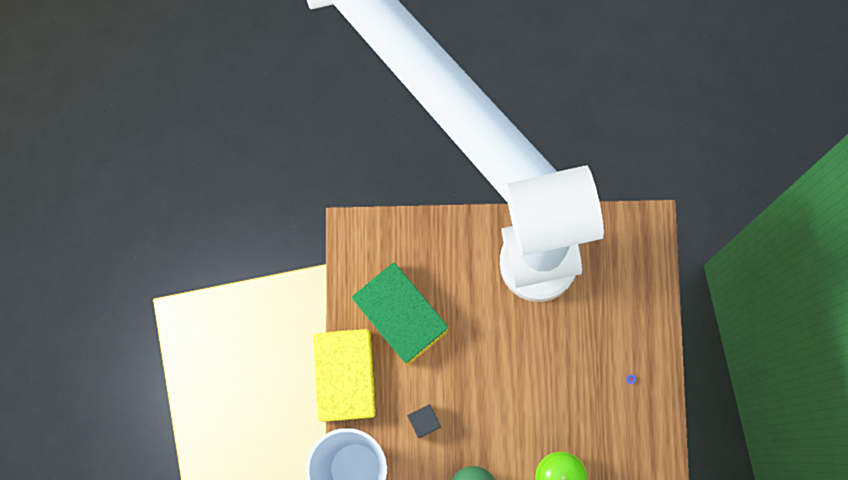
How long is the sponge at (400, 313) physically? [centimeters]
about 11 centimetres
Not the length, the width: how wide is the sponge at (400, 313)? [centimeters]
about 7 centimetres
Using depth, how far is the block at (424, 421) from the sponge at (400, 313)? [centimeters]
about 13 centimetres
